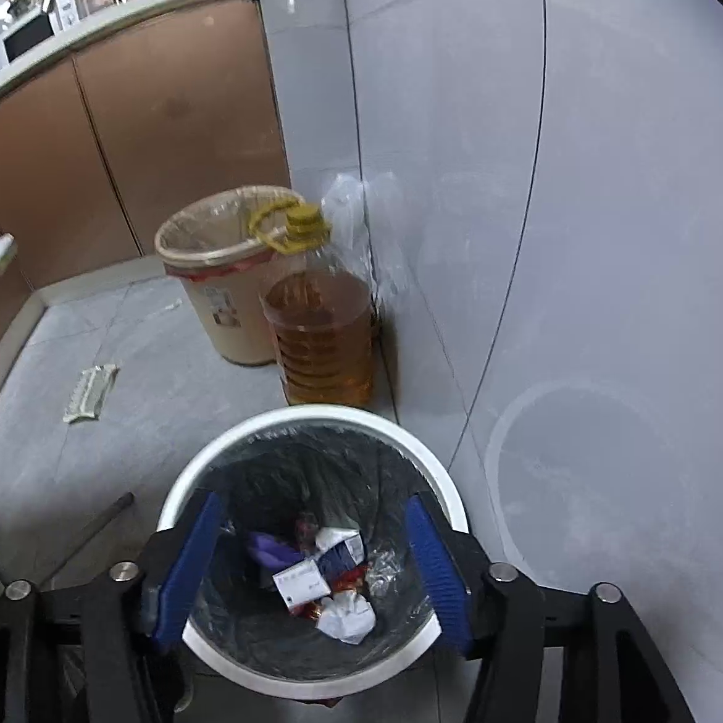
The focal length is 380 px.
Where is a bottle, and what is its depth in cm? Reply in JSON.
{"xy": [315, 305], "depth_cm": 50.8}
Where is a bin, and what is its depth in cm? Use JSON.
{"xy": [339, 464], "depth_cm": 37.4}
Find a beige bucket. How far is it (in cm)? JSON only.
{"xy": [202, 241], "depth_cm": 68.4}
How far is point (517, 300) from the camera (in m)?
0.175
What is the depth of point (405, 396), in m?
0.545
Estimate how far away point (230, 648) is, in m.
0.239
